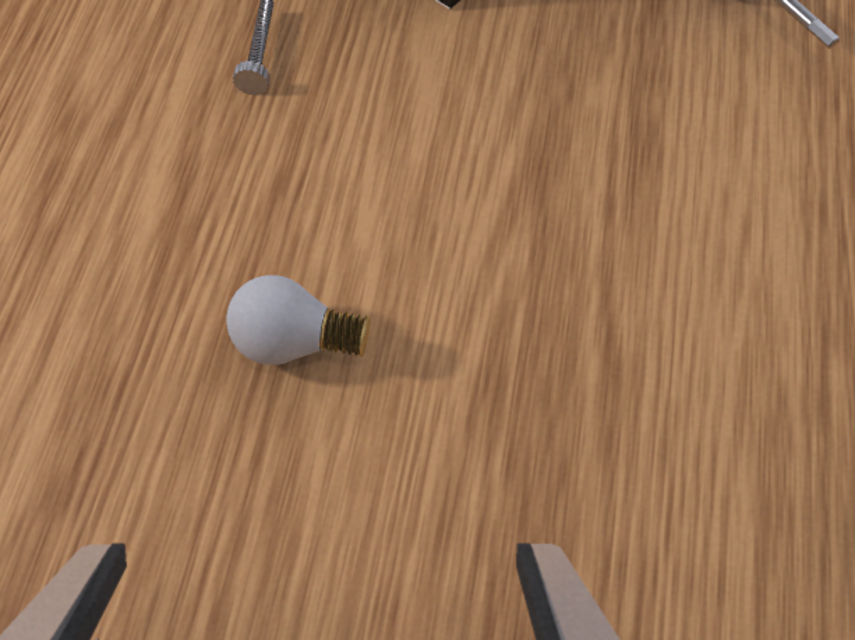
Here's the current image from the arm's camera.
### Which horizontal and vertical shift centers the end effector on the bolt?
Translate 3.1 centimetres left and 7.6 centimetres up.

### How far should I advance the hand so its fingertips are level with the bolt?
Something like 17.6 centimetres.

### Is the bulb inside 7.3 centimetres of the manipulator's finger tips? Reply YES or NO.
NO.

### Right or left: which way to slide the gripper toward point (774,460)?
Right!

